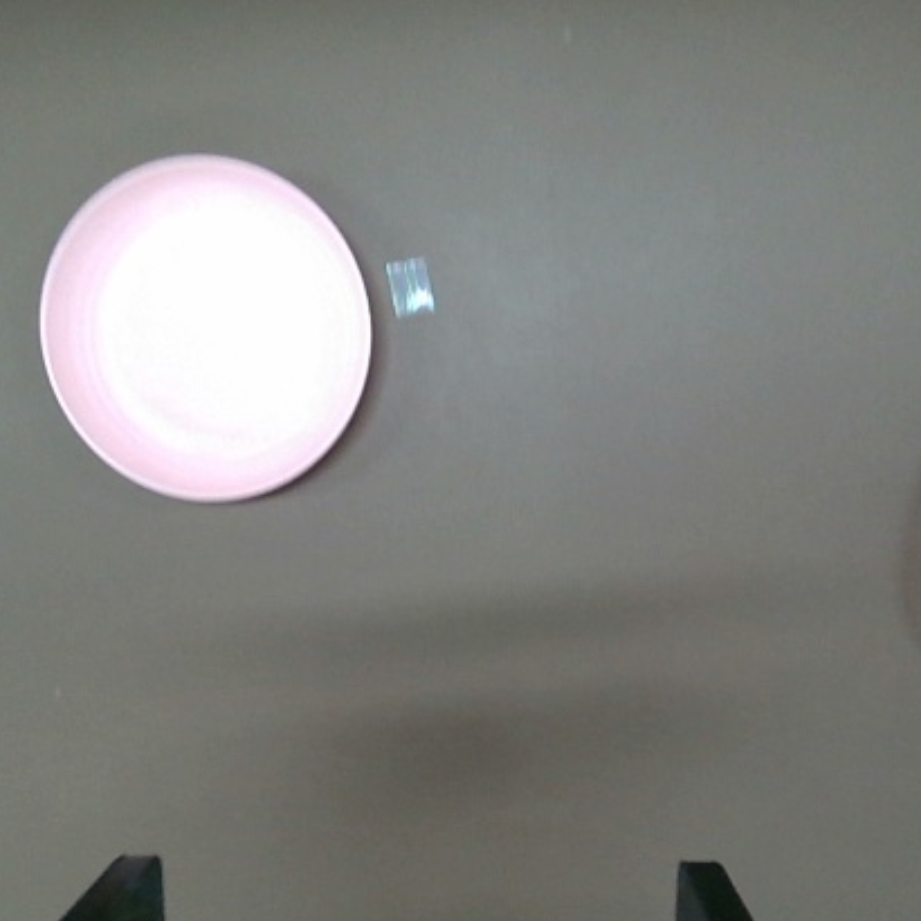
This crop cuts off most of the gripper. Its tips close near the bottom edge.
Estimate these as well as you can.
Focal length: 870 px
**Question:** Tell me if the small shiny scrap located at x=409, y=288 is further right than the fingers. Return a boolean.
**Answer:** false

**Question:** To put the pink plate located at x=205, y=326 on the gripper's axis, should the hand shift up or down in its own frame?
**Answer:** up

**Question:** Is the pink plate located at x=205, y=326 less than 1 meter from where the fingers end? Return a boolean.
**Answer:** true

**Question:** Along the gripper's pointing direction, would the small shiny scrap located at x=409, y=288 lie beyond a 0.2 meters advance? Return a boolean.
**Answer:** true

